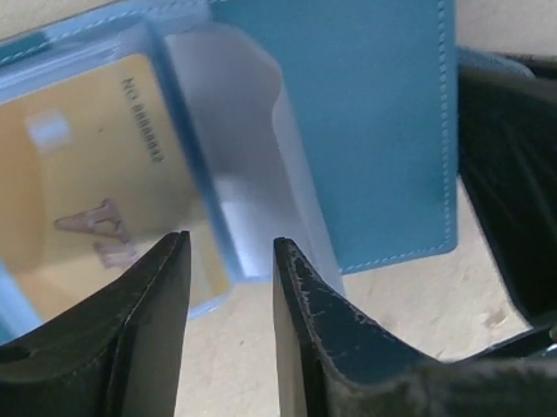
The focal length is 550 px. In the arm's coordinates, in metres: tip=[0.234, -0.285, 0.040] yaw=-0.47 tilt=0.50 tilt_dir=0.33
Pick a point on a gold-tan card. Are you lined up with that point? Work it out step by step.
Gold-tan card: pixel (61, 165)
Going straight down, the gripper lands at: (213, 215)
Gap right in the picture ~ -0.039 m
Gap up in the picture ~ 0.025 m
Picture right, in the arm's axes = (cos(yaw), sin(yaw)) = (cos(-0.47), sin(-0.47)) = (0.892, -0.453)
Picture up, in the arm's axes = (-sin(yaw), cos(yaw)) = (0.453, 0.892)
Move = gap right * picture right + gap up * picture up = -0.039 * (0.892, -0.453) + 0.025 * (0.453, 0.892) = (-0.023, 0.040) m
New position = tip + move = (0.234, -0.285) + (-0.023, 0.040) = (0.211, -0.245) m
Length of the move = sqrt((-0.023)**2 + 0.040**2) = 0.046 m
Lined up (within 0.02 m)? 0.046 >= 0.02, so no
